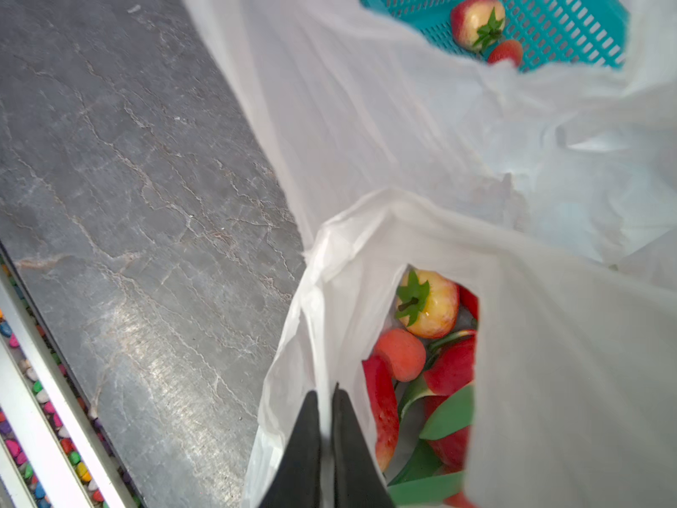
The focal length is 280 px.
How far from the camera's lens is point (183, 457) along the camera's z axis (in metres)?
0.234

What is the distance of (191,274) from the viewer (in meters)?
0.269

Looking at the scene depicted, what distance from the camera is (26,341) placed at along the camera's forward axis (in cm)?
23.7

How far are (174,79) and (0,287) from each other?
10.11 inches

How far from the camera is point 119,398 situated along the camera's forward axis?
9.30 inches

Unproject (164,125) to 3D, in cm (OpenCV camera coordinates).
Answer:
(-19.3, -13.4, 30.1)

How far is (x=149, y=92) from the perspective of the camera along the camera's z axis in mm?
307

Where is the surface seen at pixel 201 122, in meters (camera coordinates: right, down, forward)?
(-0.155, -0.138, 0.309)

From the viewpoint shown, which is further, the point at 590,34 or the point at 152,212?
the point at 590,34

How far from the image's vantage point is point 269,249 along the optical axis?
0.945 feet

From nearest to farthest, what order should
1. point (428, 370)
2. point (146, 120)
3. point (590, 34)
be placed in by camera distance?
point (428, 370) → point (146, 120) → point (590, 34)

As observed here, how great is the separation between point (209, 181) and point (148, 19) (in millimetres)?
224

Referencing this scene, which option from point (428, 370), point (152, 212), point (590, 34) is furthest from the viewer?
point (590, 34)

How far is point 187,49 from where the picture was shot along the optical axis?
33.0 centimetres

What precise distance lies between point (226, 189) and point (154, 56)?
0.605 feet

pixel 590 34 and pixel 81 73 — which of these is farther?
pixel 590 34

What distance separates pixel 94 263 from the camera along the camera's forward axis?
25.7 centimetres

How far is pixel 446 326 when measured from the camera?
0.247 meters

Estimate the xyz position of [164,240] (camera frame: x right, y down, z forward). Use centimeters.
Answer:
(-17.2, -1.3, 27.3)

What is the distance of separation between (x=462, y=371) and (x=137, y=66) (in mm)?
448

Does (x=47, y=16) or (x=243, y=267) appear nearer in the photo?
(x=243, y=267)

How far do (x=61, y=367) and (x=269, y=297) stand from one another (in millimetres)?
184

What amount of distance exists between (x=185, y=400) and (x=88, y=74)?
34.7 centimetres
